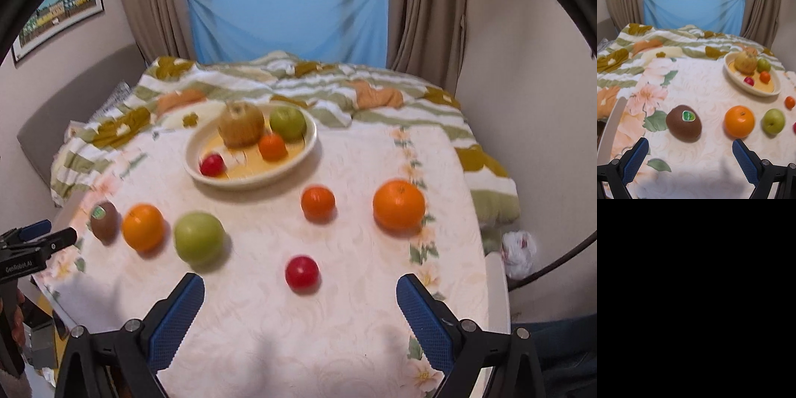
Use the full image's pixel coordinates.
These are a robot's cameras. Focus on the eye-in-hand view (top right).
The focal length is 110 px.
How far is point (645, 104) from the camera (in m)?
0.231
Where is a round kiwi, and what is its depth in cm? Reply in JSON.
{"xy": [683, 123], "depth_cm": 16.6}
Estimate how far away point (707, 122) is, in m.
0.211
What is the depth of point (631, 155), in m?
0.075
